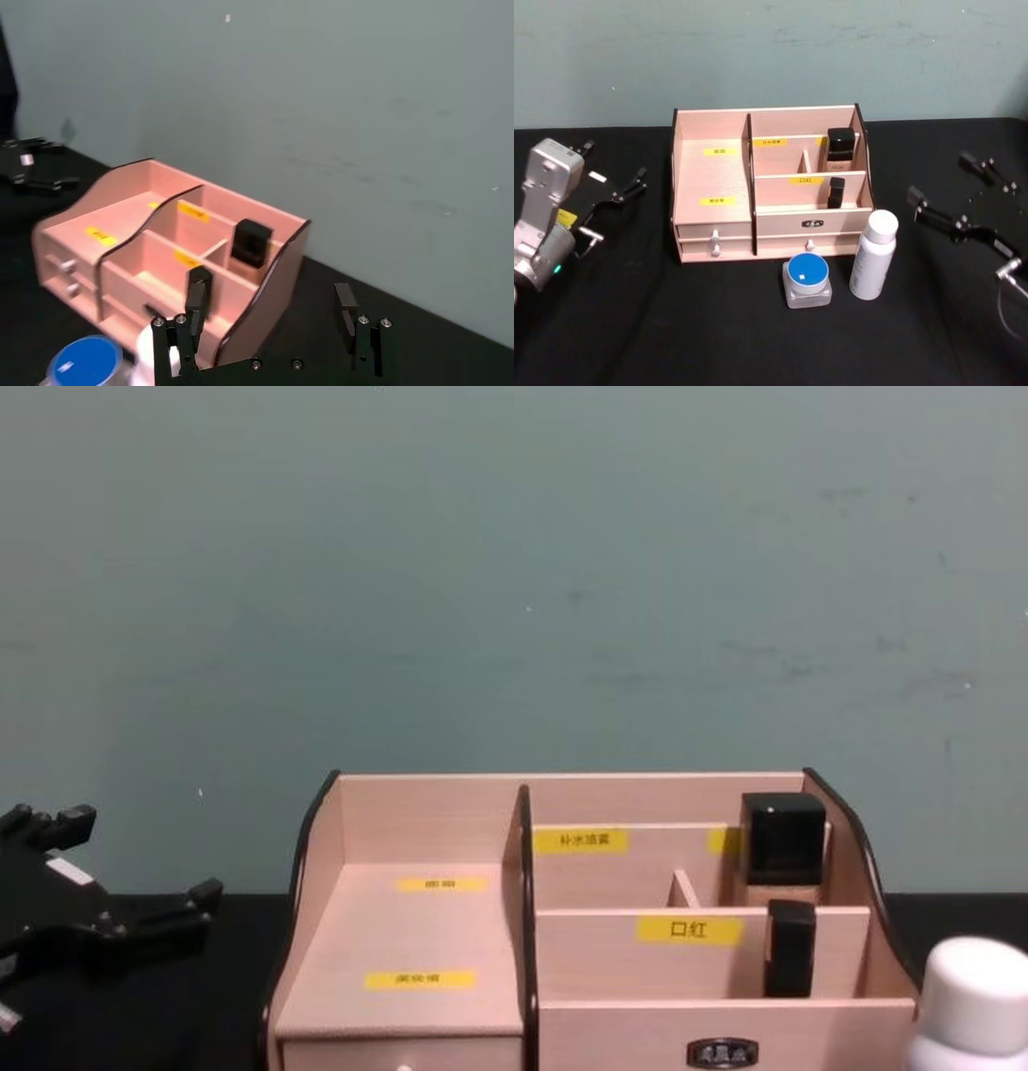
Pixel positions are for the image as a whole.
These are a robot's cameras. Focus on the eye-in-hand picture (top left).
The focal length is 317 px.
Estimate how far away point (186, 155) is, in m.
0.660
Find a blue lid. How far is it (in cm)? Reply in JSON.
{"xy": [80, 362], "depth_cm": 27.0}
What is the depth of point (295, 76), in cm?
49.6
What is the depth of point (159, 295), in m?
0.307
